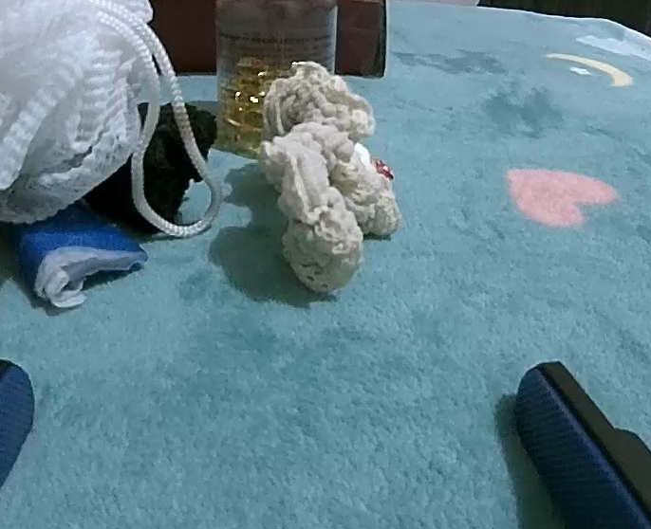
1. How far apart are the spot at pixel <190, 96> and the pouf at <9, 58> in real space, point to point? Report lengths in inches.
About 6.2 inches.
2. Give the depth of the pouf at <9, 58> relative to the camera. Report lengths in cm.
About 9.7 centimeters.
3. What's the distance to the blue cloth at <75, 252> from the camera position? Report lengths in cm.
About 12.8 centimeters.
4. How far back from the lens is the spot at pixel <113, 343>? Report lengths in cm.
About 12.3 centimeters.
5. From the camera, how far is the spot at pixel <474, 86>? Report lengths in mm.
About 287 millimeters.
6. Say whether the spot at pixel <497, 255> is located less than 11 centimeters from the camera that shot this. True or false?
False.
